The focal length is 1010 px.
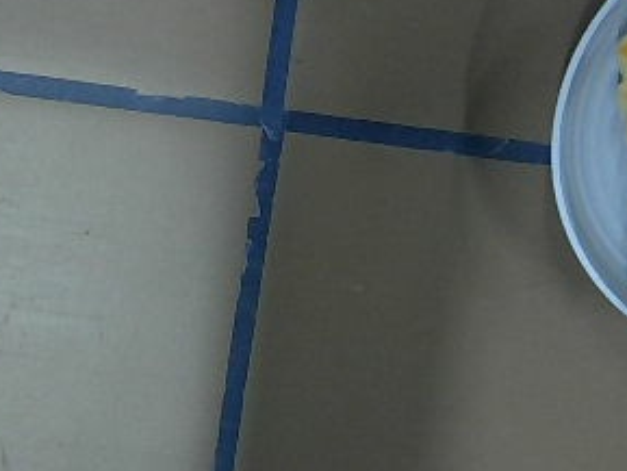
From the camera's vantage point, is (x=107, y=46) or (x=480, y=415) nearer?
(x=107, y=46)

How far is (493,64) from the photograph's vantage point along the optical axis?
0.46 meters

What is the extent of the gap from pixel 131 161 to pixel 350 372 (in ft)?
0.47

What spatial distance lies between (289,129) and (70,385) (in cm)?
16.1

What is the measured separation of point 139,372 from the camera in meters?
0.48

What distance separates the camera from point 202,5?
0.44m

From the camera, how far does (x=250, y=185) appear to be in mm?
464

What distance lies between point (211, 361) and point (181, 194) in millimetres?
82

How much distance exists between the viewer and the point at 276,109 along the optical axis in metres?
0.46

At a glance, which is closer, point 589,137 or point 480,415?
point 589,137

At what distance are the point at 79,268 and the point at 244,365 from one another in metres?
0.09

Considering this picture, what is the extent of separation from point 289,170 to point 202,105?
0.05 meters

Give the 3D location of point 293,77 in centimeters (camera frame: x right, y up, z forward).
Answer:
(-0.9, 7.2, 45.4)

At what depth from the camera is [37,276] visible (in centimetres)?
46.5

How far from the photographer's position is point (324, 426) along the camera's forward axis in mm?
495

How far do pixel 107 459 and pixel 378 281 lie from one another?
6.17 inches

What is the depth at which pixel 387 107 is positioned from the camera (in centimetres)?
46.1

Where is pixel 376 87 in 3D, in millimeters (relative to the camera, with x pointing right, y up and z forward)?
(28, 67, 459)

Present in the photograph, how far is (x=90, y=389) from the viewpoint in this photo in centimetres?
48.0

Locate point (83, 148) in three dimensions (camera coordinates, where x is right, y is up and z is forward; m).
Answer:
(-0.105, 0.040, 0.453)

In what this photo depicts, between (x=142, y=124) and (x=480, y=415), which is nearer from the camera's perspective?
(x=142, y=124)
